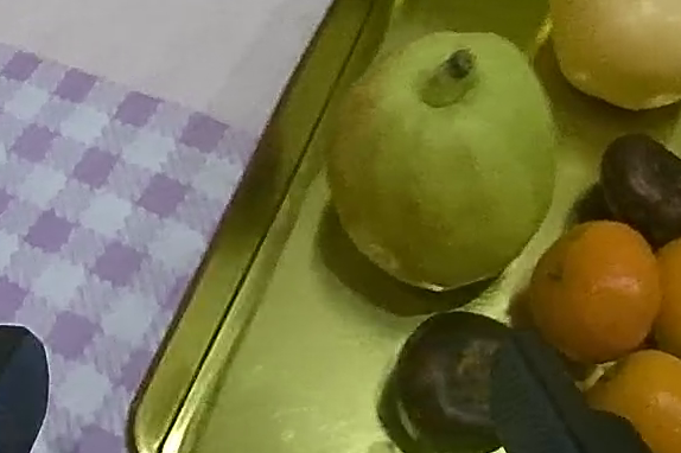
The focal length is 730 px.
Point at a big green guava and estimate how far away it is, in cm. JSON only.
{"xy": [441, 160], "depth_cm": 16.3}
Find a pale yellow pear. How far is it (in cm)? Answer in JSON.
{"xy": [640, 20], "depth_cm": 21.2}
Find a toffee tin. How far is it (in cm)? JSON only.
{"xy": [252, 291], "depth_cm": 20.7}
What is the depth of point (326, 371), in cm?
19.4
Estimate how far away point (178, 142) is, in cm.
23.9
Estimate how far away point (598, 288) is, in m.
0.17
